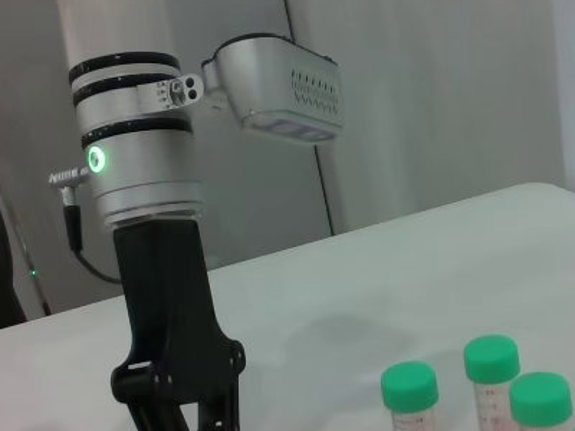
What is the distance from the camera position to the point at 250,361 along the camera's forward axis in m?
0.64

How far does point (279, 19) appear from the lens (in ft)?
6.94

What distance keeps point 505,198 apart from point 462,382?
1.110 feet

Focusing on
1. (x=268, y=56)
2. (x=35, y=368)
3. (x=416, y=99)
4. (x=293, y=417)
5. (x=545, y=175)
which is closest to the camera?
(x=268, y=56)

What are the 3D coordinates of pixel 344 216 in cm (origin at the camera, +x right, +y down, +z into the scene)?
(14.0, 0.1, 214.5)

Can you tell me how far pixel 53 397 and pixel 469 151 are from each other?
965mm

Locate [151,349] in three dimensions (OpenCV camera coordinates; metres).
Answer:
(-0.068, 0.068, 0.443)

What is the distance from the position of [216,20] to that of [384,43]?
557 millimetres

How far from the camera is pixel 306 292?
2.402 ft

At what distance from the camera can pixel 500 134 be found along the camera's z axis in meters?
1.34

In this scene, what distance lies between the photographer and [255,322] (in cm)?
69.4

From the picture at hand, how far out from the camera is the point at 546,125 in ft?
3.96

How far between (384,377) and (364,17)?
1.48 metres

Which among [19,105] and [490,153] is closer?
[490,153]

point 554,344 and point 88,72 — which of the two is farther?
point 554,344

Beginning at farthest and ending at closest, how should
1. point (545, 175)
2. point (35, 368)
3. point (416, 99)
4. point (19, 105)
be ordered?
point (19, 105)
point (416, 99)
point (545, 175)
point (35, 368)

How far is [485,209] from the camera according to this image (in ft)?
2.73

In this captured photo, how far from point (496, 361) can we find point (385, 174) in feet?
5.03

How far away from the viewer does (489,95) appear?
134.1 centimetres

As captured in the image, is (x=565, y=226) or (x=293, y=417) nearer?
(x=293, y=417)

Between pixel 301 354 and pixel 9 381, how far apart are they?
0.23 meters

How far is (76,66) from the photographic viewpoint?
0.45 m

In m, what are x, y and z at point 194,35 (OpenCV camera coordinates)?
(-0.211, -0.415, 2.071)
